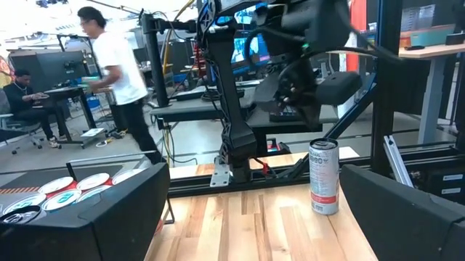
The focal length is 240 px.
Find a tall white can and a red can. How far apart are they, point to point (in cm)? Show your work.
Tall white can: pixel (323, 154), depth ~ 44.9 cm
Red can: pixel (63, 184), depth ~ 42.3 cm
Gap in the image plane ~ 48.4 cm
Depth gap = 44.9 - 42.3 = 2.6 cm
Total distance = sqrt(gap in the image plane**2 + depth gap**2) = sqrt(48.4**2 + 2.6**2) = 48.5 cm
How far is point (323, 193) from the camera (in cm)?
47.9
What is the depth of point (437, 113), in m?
2.059
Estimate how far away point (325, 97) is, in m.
0.331
